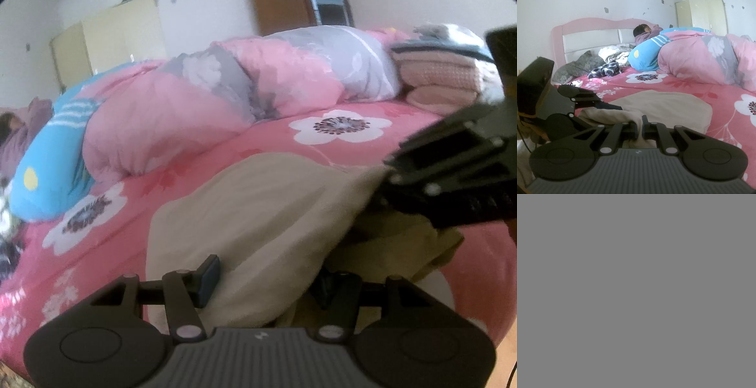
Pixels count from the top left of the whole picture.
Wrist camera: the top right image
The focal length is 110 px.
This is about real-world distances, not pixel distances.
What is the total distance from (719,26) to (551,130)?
2387 millimetres

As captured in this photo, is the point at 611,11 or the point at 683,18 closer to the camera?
the point at 611,11

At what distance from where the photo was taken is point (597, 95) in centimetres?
44.0

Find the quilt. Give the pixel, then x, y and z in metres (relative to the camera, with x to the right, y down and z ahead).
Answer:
[704,58], at (0.303, -0.157, 0.445)

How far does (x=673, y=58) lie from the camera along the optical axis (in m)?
0.539

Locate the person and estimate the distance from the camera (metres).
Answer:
(647, 33), 1.080 metres

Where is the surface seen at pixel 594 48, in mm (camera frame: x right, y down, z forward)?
(-455, -445, 1023)

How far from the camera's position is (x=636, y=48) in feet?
2.435

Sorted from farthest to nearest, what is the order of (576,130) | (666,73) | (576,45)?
(576,45), (666,73), (576,130)

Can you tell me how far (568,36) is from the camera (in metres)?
0.828

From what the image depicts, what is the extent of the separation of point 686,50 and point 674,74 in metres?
0.154

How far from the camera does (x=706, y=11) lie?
1419 millimetres

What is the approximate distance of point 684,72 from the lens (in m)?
0.520

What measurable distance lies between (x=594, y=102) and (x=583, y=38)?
1.031 meters

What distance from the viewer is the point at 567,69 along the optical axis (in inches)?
29.07

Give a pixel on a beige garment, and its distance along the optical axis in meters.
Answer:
[666, 107], 0.224 meters

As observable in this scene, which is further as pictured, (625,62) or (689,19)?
(689,19)

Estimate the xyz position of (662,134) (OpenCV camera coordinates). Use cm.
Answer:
(1.7, 3.1, 7.6)

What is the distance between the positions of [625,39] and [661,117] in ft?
4.122

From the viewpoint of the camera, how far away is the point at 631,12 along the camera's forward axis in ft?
4.168

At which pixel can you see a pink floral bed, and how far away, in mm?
[688, 89], 450 mm
